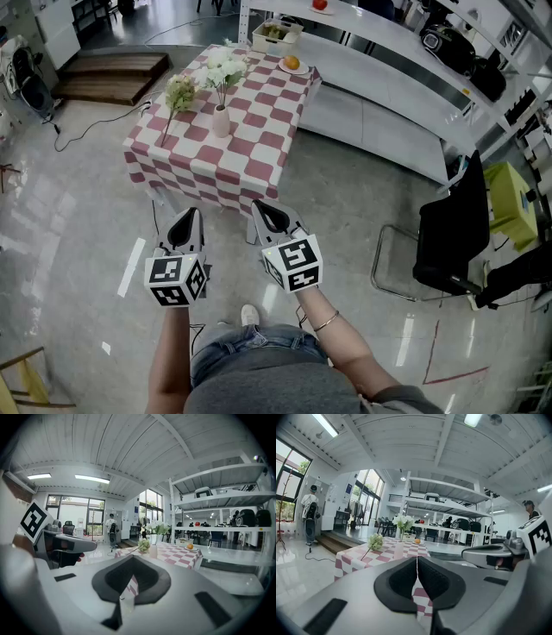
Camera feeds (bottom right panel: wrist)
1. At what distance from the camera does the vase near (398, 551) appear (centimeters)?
46 centimeters
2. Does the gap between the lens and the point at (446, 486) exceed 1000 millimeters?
yes
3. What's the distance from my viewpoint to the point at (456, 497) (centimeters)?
171 centimeters
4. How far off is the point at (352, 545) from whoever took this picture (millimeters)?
1689 millimeters
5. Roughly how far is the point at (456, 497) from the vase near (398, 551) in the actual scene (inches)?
77 inches
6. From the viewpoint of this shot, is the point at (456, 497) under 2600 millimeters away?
yes
